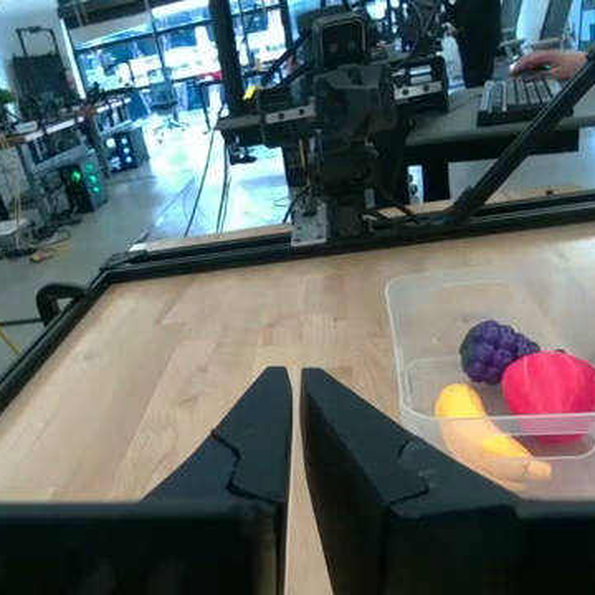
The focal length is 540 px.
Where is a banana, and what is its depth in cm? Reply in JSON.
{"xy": [481, 445], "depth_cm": 30.0}
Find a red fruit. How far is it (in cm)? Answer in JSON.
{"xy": [551, 380], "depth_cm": 34.0}
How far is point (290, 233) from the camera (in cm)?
79.5
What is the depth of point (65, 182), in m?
4.81
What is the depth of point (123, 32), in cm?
472.3
